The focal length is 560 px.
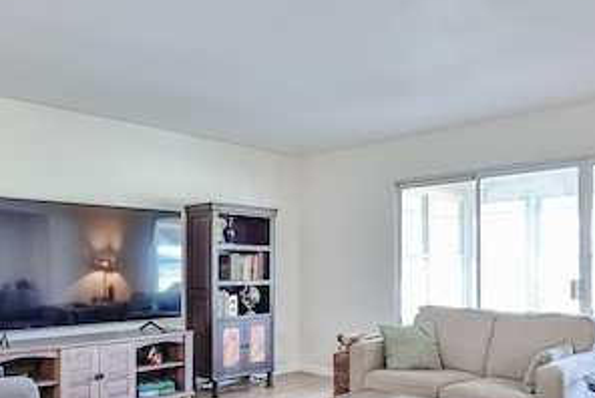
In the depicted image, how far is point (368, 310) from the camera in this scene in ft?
18.2

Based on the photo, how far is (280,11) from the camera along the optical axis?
9.44 feet

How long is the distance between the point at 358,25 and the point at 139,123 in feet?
8.68

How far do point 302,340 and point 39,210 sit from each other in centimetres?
310

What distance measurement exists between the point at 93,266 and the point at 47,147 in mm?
984

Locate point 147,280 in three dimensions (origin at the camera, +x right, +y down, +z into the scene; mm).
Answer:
(-1269, 715, 4800)

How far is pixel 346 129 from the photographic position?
521 centimetres

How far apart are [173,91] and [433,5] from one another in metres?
2.04

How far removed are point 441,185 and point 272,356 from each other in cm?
229

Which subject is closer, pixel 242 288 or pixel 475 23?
pixel 475 23

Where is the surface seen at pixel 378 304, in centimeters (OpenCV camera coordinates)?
(81, 107, 547)

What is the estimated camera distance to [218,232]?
16.8 ft

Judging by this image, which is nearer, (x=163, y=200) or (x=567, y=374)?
(x=567, y=374)

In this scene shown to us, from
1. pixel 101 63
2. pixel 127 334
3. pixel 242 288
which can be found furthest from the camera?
pixel 242 288

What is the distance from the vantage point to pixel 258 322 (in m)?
5.25

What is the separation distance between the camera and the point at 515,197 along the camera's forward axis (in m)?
4.70

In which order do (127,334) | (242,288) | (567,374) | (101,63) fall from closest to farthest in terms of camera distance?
(567,374)
(101,63)
(127,334)
(242,288)

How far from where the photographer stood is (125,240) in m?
4.69

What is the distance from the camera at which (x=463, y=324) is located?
4.02m

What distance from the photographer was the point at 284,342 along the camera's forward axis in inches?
236

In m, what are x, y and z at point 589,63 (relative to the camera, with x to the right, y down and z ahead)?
(1.80, -0.81, 3.51)

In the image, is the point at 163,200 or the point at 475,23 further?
the point at 163,200

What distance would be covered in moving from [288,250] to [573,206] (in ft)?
9.71
